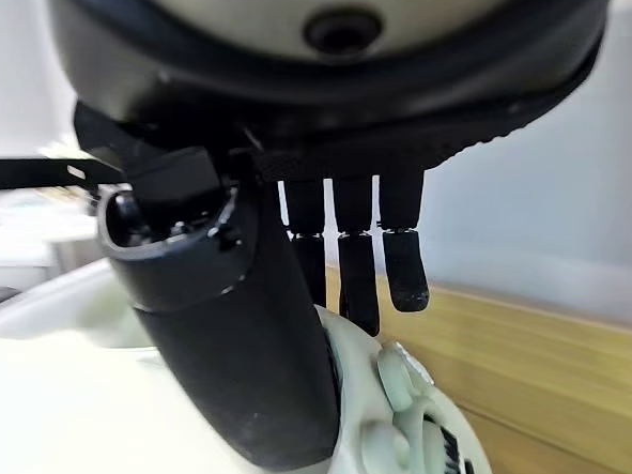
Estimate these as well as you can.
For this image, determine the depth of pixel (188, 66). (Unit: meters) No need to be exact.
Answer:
0.05 m
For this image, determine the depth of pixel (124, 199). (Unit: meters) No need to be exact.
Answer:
0.06 m
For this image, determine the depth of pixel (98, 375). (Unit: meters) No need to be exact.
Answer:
0.17 m
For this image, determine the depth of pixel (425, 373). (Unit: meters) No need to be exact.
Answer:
0.09 m
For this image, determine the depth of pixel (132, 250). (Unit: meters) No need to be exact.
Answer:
0.05 m
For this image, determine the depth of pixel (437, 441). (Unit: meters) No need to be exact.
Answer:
0.08 m
